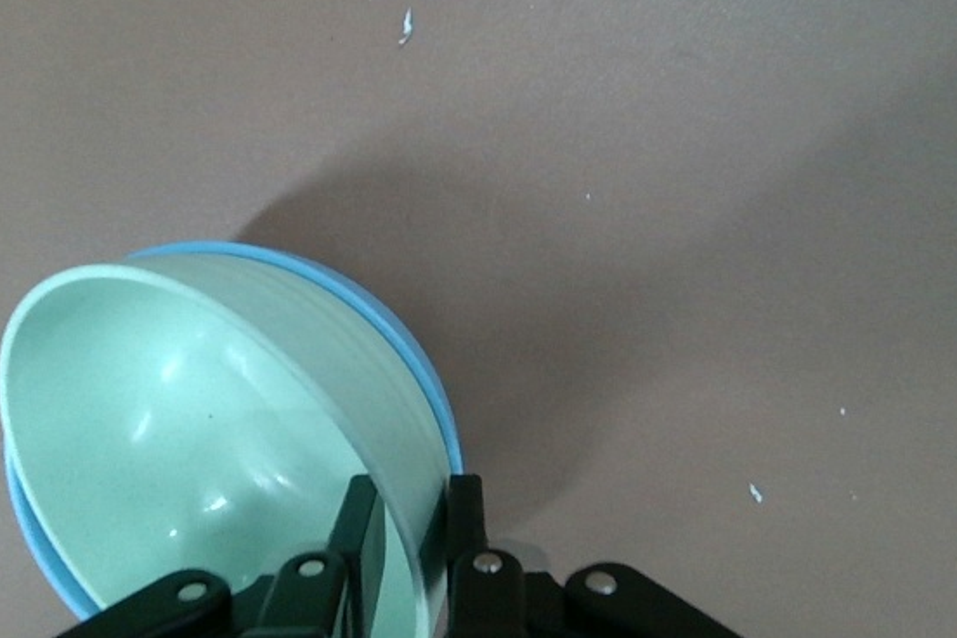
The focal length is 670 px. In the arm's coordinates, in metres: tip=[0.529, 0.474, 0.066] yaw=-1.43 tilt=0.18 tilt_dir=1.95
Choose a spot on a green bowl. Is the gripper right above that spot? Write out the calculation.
Green bowl: at (198, 403)
Spot straight below the gripper: (458, 415)
Offset right in the picture ≈ -0.077 m
Offset up in the picture ≈ 0.011 m
Picture right, in the arm's axes = (cos(yaw), sin(yaw)) = (cos(-1.43), sin(-1.43)) = (0.140, -0.990)
Picture up, in the arm's axes = (-sin(yaw), cos(yaw)) = (0.990, 0.140)
Move = offset right × picture right + offset up × picture up = -0.077 × (0.140, -0.990) + 0.011 × (0.990, 0.140) = (0.000, 0.078) m
Target = tip + move = (0.529, 0.474) + (0.000, 0.078) = (0.529, 0.552) m
Length of the move = √(0.000² + 0.078²) = 0.078 m
Lined up (within 0.02 m)? 0.078 ≥ 0.02, so no
